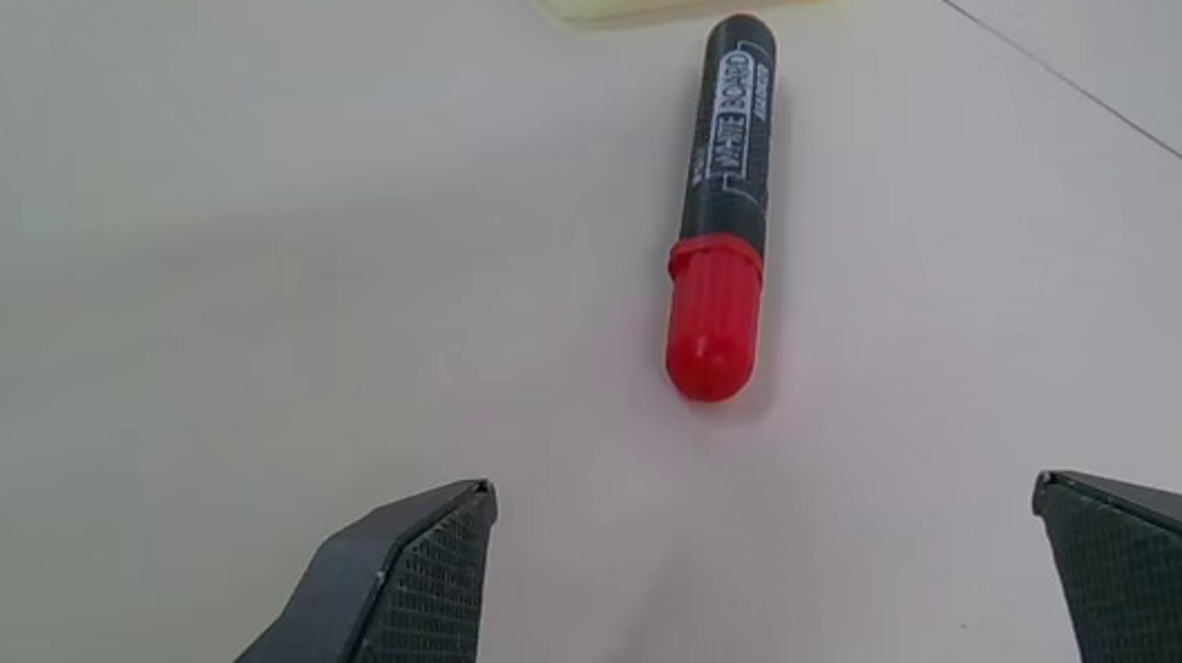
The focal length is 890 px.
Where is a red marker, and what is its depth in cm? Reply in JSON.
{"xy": [716, 264], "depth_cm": 16.7}
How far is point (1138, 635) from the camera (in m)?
0.081
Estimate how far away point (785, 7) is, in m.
0.268
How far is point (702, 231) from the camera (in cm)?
17.2
